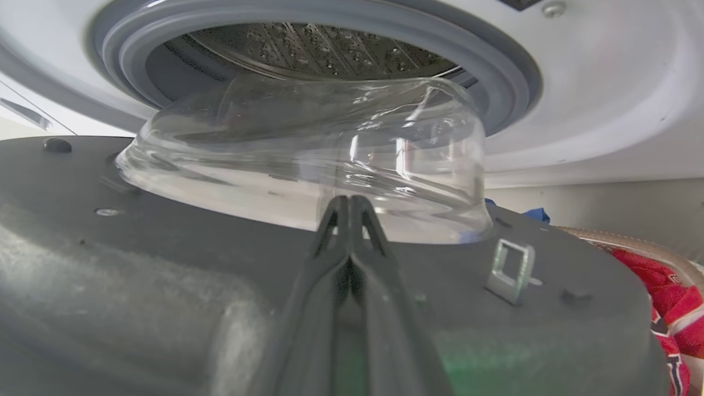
1. Depth estimate for point (95, 91), please. Give it in centimetres. Round it. Leave out the unit.
30
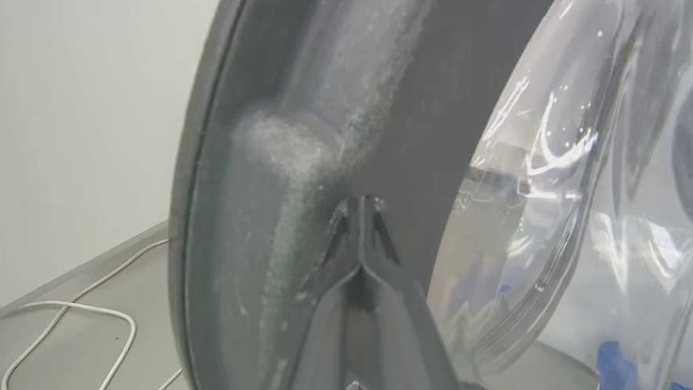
2. Depth estimate for point (105, 280), please. Give it in centimetres. Round it. Leave out the unit.
90
